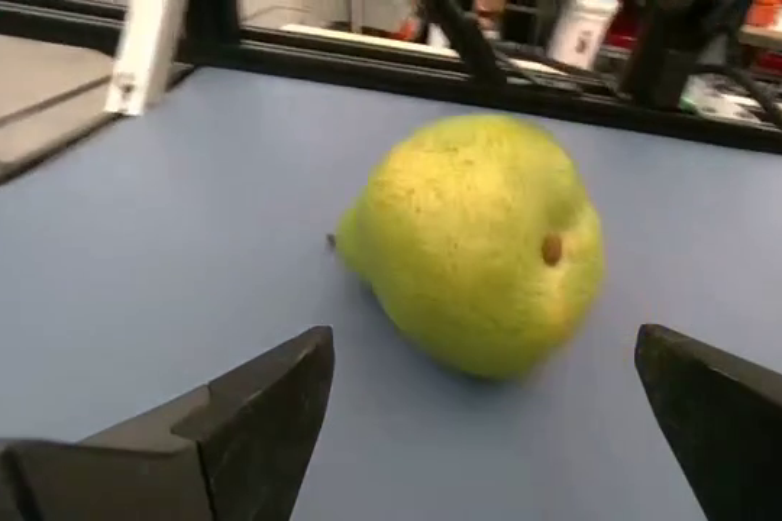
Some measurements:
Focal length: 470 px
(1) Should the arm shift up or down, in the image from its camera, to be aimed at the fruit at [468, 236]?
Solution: Up
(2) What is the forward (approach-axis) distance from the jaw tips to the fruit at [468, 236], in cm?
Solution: Roughly 3 centimetres
